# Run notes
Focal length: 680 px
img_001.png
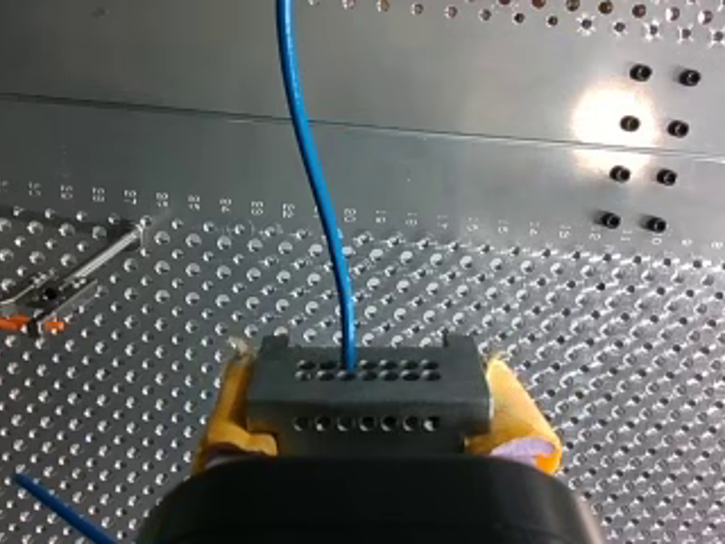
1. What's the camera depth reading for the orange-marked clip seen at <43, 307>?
11.9 in
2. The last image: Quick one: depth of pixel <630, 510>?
20.0 in
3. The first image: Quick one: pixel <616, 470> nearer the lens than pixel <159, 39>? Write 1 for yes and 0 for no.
0
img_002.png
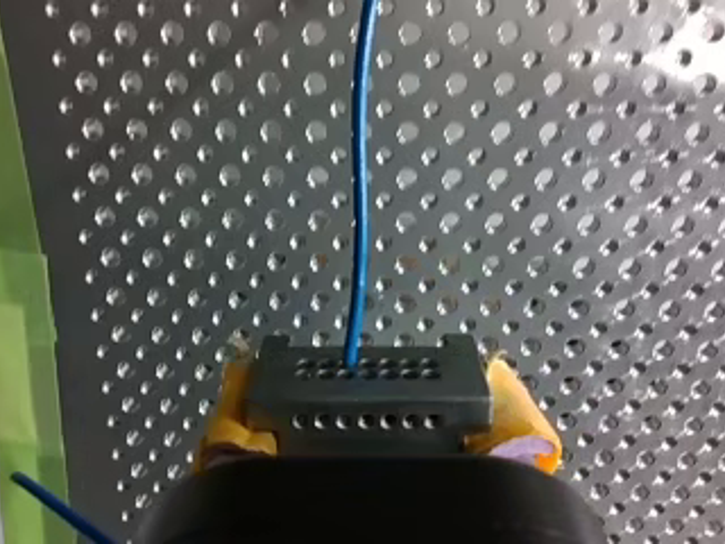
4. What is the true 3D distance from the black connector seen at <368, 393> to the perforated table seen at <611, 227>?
8.4 in
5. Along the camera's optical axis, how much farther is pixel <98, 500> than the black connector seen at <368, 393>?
9.6 in
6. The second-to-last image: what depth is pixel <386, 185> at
17.1 in
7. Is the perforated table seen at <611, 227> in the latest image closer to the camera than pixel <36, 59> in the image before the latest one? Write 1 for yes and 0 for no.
1
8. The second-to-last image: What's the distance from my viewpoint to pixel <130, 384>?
18.5 in
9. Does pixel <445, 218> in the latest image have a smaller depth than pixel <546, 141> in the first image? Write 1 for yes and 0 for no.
1
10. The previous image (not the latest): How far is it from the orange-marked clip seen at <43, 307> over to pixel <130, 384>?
7.1 in
